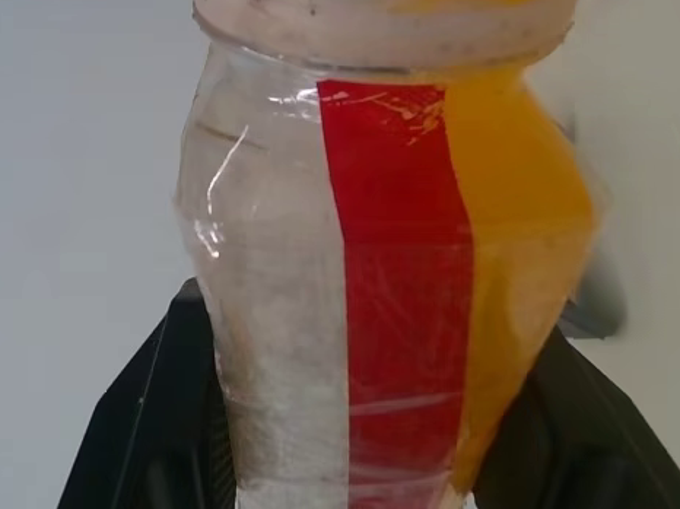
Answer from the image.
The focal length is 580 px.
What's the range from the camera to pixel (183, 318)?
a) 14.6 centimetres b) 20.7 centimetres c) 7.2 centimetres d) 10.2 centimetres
c) 7.2 centimetres

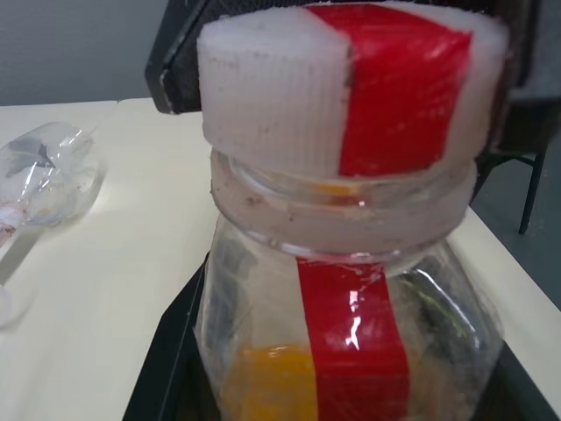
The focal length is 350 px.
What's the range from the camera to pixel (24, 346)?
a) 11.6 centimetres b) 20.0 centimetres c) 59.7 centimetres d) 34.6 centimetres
b) 20.0 centimetres

